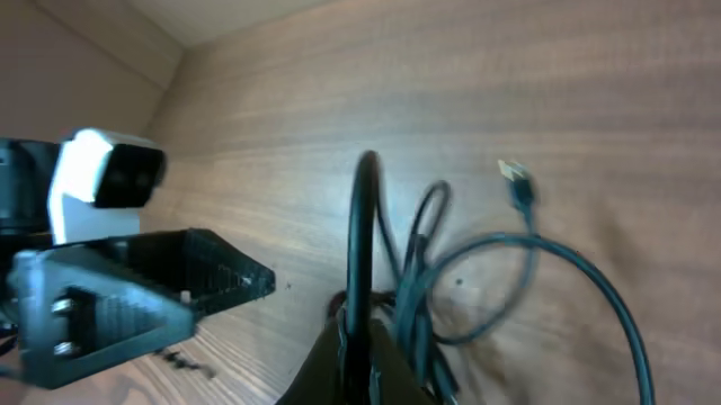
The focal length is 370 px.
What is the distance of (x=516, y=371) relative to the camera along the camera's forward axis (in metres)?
0.25

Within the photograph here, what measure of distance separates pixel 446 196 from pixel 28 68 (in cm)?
74.1

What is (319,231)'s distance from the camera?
40.1cm

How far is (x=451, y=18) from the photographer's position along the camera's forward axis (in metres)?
0.41

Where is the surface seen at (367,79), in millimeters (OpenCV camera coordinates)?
(13, -149, 445)

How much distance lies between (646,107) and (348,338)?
299mm

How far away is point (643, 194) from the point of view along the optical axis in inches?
9.77

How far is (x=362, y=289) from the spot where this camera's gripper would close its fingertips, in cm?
1.3

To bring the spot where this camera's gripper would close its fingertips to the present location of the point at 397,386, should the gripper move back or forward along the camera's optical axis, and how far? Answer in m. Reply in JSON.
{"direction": "back", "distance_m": 0.035}

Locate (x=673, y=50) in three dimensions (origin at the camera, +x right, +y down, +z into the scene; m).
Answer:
(0.236, -0.113, 0.270)

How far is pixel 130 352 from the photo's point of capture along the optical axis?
0.17 meters

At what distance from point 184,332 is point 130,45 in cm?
77.8

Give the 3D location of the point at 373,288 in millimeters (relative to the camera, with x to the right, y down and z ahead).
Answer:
(15, 81, 338)

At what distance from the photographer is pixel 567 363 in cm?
23.8

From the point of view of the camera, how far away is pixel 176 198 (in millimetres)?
603

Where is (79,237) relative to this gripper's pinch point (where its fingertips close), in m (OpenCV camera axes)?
(-0.156, -0.014, 0.108)

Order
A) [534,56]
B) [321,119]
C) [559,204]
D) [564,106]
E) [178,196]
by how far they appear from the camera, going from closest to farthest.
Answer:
[559,204]
[564,106]
[534,56]
[321,119]
[178,196]

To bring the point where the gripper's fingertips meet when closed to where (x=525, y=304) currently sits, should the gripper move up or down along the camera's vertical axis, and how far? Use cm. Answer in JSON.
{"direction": "down", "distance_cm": 4.0}

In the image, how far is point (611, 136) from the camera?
0.893 feet

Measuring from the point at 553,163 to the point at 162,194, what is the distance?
0.61 metres

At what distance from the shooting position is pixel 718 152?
234 millimetres

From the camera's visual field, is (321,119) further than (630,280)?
Yes

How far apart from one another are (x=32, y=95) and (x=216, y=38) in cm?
33.5

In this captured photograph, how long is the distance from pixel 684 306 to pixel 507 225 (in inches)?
4.53

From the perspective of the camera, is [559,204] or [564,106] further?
[564,106]

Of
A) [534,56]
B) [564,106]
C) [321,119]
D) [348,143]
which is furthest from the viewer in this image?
[321,119]

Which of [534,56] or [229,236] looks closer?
[534,56]
